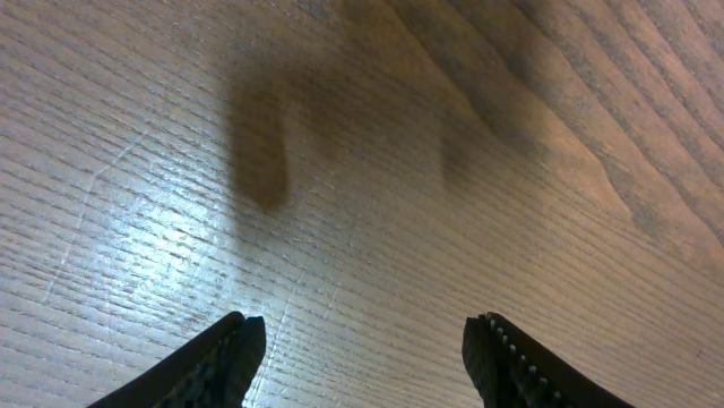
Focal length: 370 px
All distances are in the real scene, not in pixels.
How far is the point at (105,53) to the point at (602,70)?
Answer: Measured point to point, the point at (105,53) and the point at (602,70) are 16.6 centimetres apart.
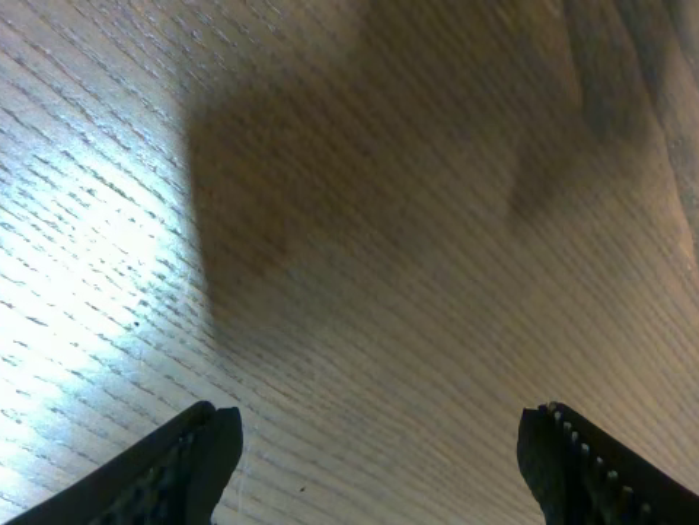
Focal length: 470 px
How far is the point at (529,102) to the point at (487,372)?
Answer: Measured point to point, the point at (529,102) and the point at (487,372) are 8.2 centimetres apart.
